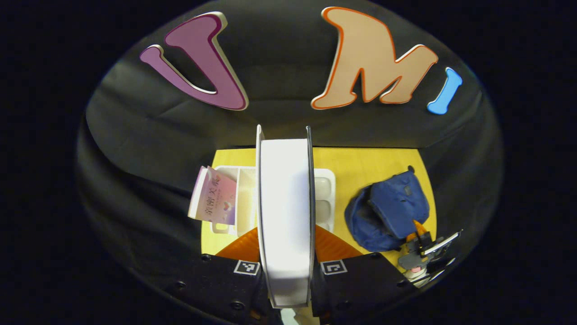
[INFO] sensor-to-bookshelf near (325, 194) distance: 14.6 inches
[INFO] nearer the camera, the surface at (225, 188) or the white-edged book near (285, 212): The white-edged book near (285, 212)
[INFO] the surface at (192, 144) depth from viewpoint: 20.6 inches
[INFO] the surface at (375, 121) or the surface at (324, 246) farther away: The surface at (375, 121)
[INFO] camera depth of the surface at (211, 172): 13.8 inches
[INFO] closer one (the surface at (214, 200), the surface at (269, 234)): The surface at (269, 234)
